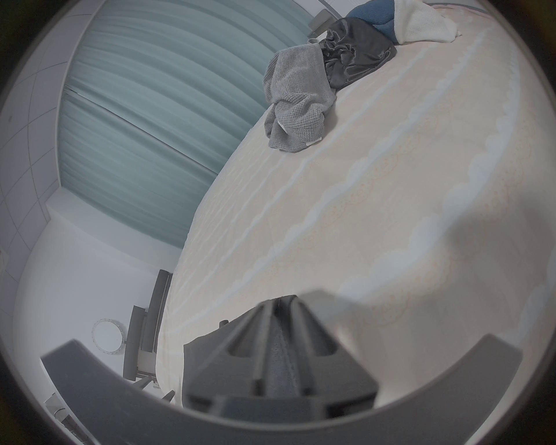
greater camera distance (the spot at pixel (x=139, y=235), the spot at pixel (x=402, y=225)): the spot at pixel (x=139, y=235)
distant one of the spot at pixel (x=204, y=107), the spot at pixel (x=276, y=280): the spot at pixel (x=204, y=107)
camera range to the spot at pixel (x=230, y=125): 1140 mm
depth offset the spot at pixel (x=164, y=199) relative to the spot at pixel (x=280, y=257): 1394 mm
